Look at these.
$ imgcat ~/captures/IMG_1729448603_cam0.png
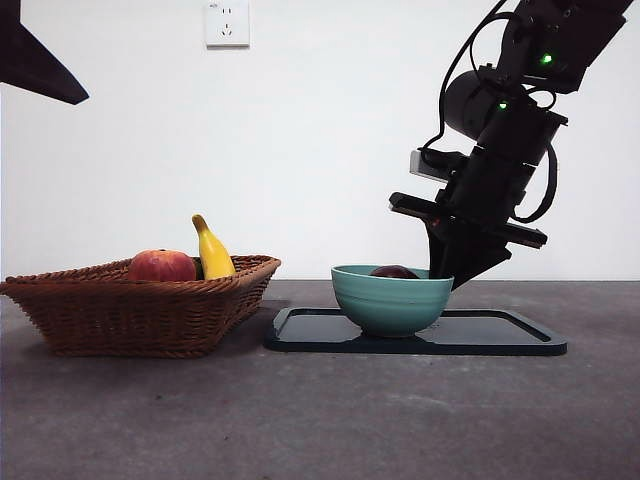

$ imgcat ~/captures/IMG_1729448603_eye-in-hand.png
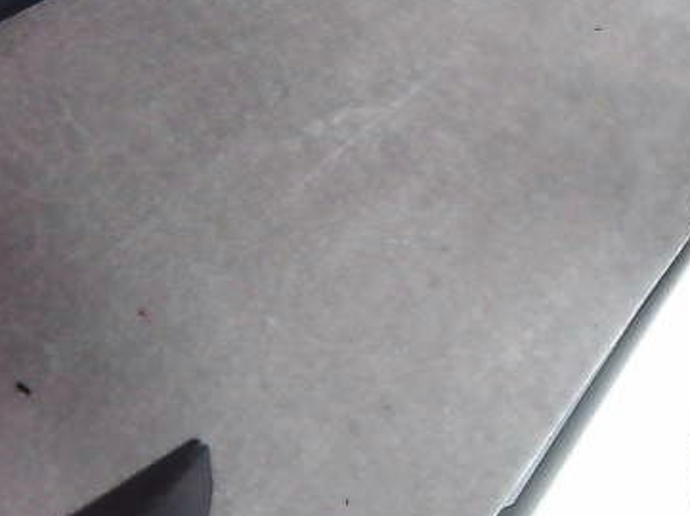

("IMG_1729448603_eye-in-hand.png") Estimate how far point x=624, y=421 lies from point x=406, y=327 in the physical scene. 10.8 cm
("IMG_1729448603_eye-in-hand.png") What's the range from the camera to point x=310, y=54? 36.9 cm
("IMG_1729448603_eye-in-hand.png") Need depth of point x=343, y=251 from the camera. 34.5 cm
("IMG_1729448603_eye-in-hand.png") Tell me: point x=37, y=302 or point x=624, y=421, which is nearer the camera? point x=37, y=302
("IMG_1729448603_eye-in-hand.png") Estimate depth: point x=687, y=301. 40.2 cm
